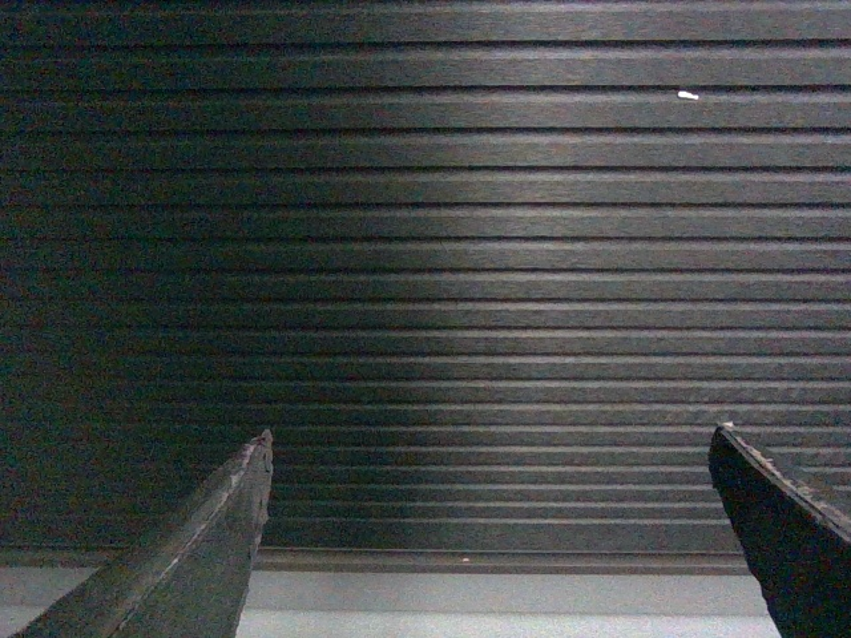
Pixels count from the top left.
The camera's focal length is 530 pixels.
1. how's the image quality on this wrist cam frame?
It's dim and grainy, with the left side falling into heavy shadow.
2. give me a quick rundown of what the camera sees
A dark surface with horizontal ridges or slats fills most of the view, with a pale strip along the bottom. Two dark, worn-looking gripper fingers come in from the lower left and lower right. There's a small white fleck on the slats near the upper right, and nothing is held between the fingers.
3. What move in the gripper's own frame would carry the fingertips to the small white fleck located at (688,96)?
5.3 in right / 1.3 in up / 10.3 in forward.
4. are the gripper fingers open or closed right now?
open, wide apart
